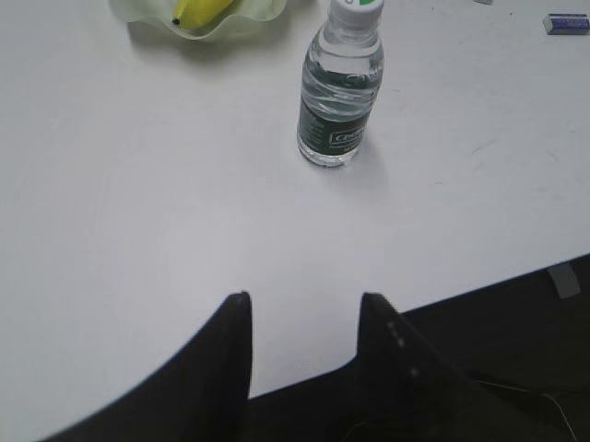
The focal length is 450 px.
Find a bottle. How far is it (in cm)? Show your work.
Location: (341, 87)
Opposite edges: (302, 79), (380, 86)
Size in pixels = √((380 − 302)² + (86 − 79)²) = 78 px
Actual size ≈ 5.6 cm
Distance from the camera = focal length × actual size ÷ size in pixels = 450 × 5.6 ÷ 78 = 32.3 cm
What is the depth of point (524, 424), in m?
0.065
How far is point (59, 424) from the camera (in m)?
0.323
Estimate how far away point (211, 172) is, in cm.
40.8
